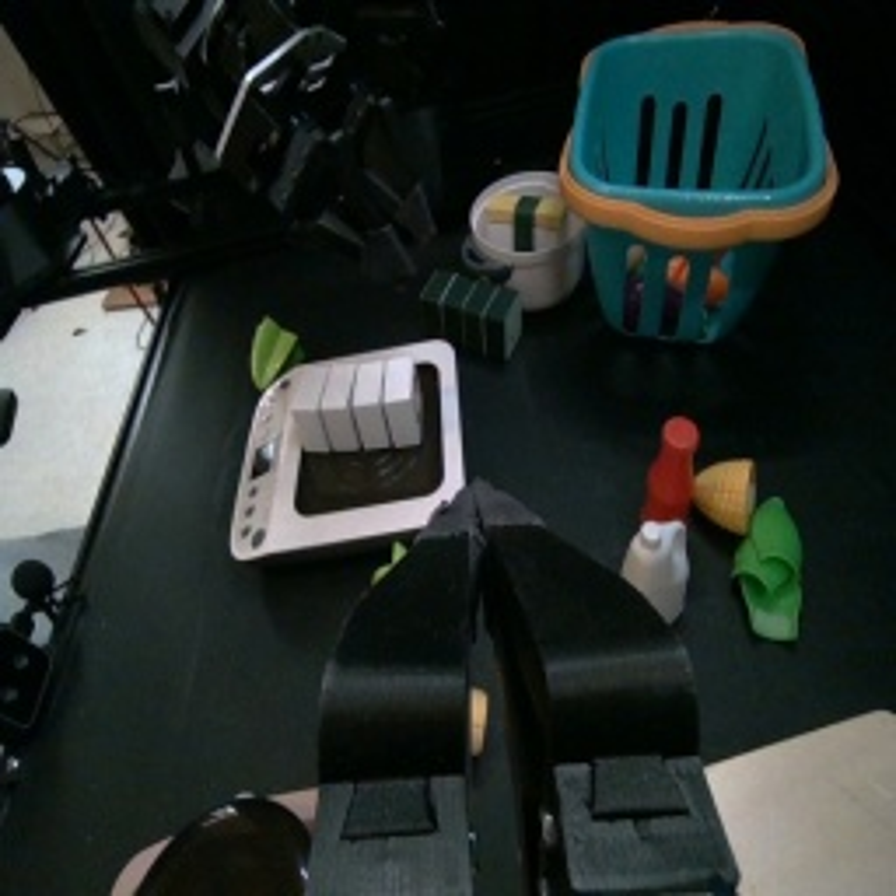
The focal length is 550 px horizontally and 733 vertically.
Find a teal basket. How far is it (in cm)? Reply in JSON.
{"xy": [691, 152], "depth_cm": 60.3}
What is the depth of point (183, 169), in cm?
84.9
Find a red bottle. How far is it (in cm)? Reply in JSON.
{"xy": [670, 477], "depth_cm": 36.2}
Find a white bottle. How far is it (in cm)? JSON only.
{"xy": [656, 561], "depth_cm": 32.5}
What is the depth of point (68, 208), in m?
0.79
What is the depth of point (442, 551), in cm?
10.7
